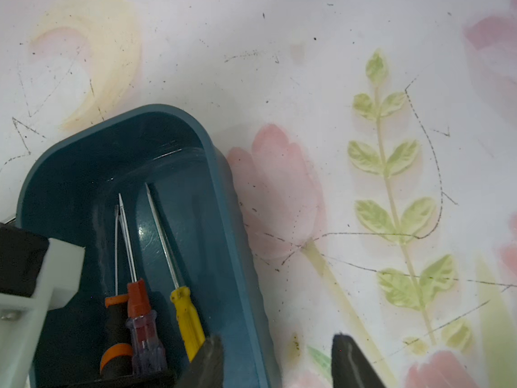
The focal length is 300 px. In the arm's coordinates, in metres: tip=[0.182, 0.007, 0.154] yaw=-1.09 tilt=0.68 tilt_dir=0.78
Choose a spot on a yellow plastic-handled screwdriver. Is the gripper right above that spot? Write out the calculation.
Yellow plastic-handled screwdriver: pixel (186, 313)
Where the gripper would land: (320, 288)
Error right in the picture ~ -0.105 m
Error up in the picture ~ -0.021 m
Picture right, in the arm's axes = (cos(yaw), sin(yaw)) = (cos(-1.09), sin(-1.09)) = (0.462, -0.887)
Picture up, in the arm's axes = (-sin(yaw), cos(yaw)) = (0.887, 0.462)
Move = error right * picture right + error up * picture up = -0.105 * (0.462, -0.887) + (-0.021) * (0.887, 0.462) = (-0.067, 0.083) m
Target = tip + move = (0.182, 0.007) + (-0.067, 0.083) = (0.115, 0.090) m
Distance to move = sqrt((-0.067)**2 + 0.083**2) = 0.107 m
Lined up (within 0.02 m)? 0.107 >= 0.02, so no
